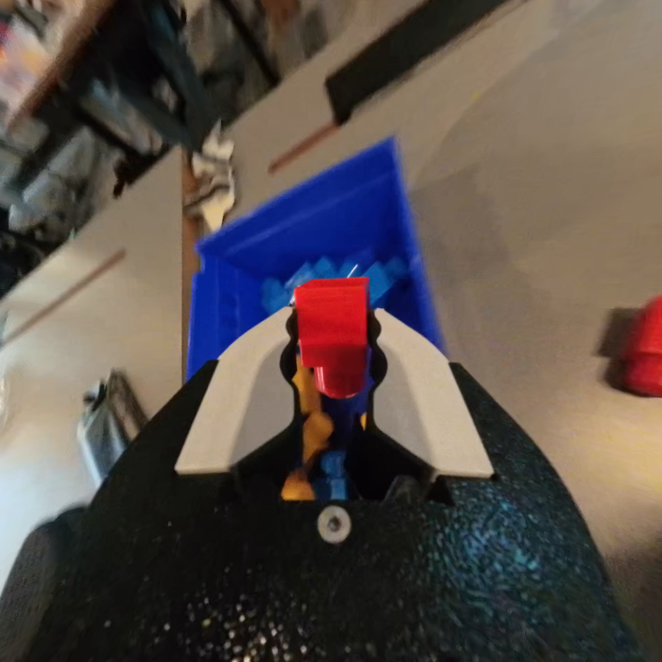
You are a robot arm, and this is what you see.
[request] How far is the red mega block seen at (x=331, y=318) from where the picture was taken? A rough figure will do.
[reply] 123mm
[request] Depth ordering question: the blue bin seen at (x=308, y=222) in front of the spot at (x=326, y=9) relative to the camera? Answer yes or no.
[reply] Yes
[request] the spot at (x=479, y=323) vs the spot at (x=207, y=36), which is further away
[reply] The spot at (x=207, y=36)
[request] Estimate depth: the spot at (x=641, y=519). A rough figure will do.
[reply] 171mm
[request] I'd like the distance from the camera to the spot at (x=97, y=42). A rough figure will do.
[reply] 1182mm
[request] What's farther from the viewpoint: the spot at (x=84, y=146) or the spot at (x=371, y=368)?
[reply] The spot at (x=84, y=146)
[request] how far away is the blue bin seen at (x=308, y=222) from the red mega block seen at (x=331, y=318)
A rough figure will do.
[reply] 175mm
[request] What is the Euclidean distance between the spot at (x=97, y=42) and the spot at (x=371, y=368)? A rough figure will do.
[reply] 1930mm
